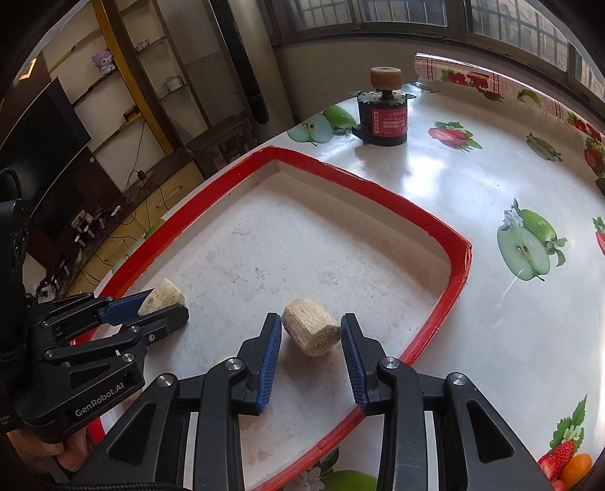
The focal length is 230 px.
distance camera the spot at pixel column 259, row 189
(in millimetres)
222 mm

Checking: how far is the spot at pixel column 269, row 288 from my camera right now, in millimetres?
158 mm

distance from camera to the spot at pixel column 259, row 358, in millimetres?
79 mm

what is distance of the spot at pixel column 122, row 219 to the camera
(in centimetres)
119.1 cm

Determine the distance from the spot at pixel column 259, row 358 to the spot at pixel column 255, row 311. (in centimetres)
7.3 cm

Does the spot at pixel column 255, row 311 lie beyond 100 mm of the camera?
yes

